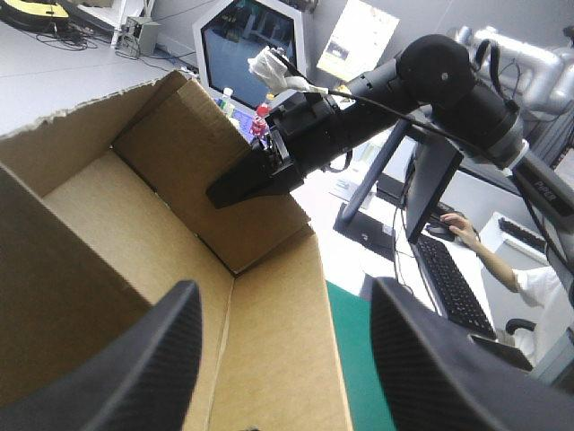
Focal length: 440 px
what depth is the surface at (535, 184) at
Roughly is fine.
44 cm
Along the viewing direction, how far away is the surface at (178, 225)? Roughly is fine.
44 cm
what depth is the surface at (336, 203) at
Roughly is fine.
122 cm
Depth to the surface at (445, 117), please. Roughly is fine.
41 cm
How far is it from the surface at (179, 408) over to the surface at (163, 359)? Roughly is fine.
2 cm
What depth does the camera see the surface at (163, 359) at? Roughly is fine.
9 cm
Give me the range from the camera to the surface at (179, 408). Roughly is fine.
10 cm
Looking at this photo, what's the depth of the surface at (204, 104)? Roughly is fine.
41 cm
